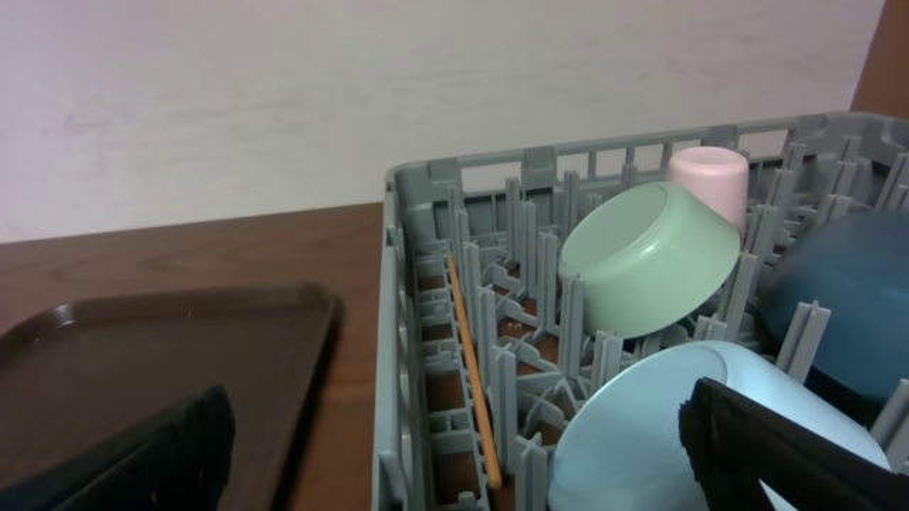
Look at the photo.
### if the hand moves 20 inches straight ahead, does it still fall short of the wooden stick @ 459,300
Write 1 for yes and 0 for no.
0

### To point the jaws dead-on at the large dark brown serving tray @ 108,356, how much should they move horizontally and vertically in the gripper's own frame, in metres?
It's 0.306 metres to the left and 0.181 metres down in the gripper's frame.

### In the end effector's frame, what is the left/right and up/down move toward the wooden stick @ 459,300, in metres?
The sideways and vertical offset from the gripper's axis to the wooden stick @ 459,300 is 0.006 metres to the right and 0.123 metres down.

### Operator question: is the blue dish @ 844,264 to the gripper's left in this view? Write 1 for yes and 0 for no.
0

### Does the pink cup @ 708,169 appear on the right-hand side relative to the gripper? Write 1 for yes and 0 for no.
1

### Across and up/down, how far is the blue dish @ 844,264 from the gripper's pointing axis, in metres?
The alignment correction needed for the blue dish @ 844,264 in the gripper's own frame is 0.213 metres to the right and 0.037 metres down.

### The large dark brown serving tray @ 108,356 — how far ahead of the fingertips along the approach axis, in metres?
Estimated 0.258 metres.

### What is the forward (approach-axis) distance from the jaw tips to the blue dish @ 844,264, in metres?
Still 0.153 metres.

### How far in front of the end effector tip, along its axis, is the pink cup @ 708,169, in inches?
Approximately 10.9 inches.

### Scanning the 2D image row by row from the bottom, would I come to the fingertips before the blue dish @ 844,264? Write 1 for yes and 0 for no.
1.

